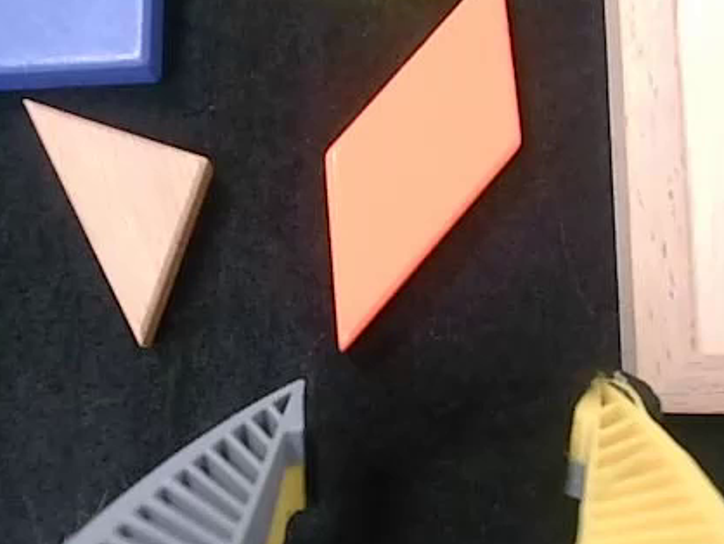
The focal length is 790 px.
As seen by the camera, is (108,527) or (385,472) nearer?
(108,527)

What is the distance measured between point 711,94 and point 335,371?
8.3cm

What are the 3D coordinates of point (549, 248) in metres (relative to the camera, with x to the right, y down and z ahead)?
(0.033, -0.004, 0.139)

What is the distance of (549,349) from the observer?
0.137m

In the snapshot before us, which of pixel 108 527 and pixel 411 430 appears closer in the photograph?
pixel 108 527

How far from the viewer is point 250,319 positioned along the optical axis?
13.9cm

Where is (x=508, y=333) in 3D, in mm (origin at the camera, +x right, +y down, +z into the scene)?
(25, 11, 137)

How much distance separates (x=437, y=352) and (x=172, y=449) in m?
0.049

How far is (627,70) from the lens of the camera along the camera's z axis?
0.141 meters

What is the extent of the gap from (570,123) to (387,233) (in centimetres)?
3.9

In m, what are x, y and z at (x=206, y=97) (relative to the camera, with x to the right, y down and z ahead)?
(-0.028, -0.032, 0.144)

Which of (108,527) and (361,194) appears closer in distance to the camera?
(108,527)

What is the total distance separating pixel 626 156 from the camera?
0.456 ft

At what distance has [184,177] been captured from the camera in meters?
0.135

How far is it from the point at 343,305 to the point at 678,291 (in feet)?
0.188

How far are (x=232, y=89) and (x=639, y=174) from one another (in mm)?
74

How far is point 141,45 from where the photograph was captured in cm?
13.6

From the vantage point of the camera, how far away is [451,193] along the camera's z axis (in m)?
0.136

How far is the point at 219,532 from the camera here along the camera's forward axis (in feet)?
0.304

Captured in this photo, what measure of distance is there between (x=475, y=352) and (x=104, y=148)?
0.239 ft

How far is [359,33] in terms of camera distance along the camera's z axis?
146 mm
